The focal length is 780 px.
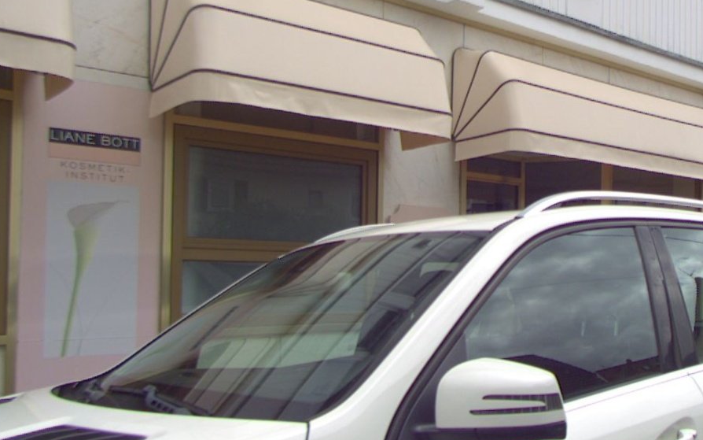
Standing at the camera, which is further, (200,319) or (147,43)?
(147,43)

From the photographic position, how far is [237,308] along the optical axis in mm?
2990

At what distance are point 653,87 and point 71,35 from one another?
19.7 feet

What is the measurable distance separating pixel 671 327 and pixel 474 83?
3.59 meters

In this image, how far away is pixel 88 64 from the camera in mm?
5051

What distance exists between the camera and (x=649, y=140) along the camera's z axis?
670cm

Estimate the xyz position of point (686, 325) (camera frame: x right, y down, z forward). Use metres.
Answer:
(1.41, 0.43, 3.12)

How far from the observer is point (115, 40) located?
16.9 ft

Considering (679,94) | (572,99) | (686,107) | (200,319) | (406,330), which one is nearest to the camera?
(200,319)

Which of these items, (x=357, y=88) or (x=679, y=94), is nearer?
(x=357, y=88)

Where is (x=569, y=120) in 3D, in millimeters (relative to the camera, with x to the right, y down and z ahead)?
(1783, -786, 6205)

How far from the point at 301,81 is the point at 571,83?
2.72 m

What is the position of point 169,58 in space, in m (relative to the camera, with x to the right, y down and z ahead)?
(-1.10, -0.96, 5.11)

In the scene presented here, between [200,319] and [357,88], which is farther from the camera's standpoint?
[357,88]

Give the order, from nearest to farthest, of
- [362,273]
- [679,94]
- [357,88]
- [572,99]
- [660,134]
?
[362,273]
[357,88]
[572,99]
[660,134]
[679,94]

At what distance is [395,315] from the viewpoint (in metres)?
3.38

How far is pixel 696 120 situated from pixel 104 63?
529 cm

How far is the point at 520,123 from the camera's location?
231 inches

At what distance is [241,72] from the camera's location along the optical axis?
4657mm

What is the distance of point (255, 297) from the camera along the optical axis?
3122 millimetres

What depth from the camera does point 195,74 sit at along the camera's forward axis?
459 cm

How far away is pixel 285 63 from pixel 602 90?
3.17 m

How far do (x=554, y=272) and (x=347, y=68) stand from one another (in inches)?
124
